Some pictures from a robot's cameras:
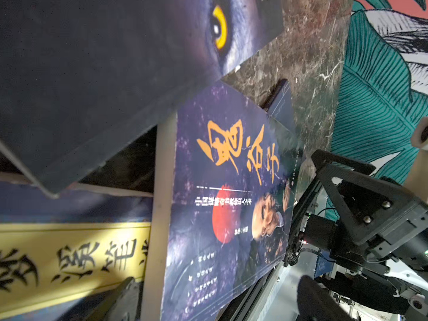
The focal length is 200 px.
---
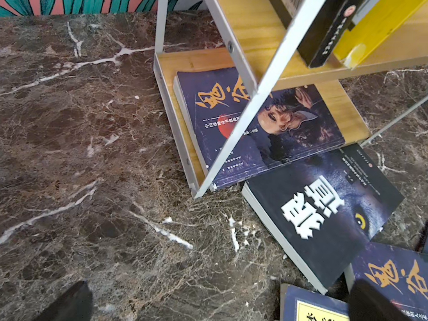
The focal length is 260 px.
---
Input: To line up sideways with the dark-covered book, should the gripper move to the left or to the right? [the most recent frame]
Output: right
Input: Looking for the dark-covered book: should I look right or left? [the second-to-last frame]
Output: left
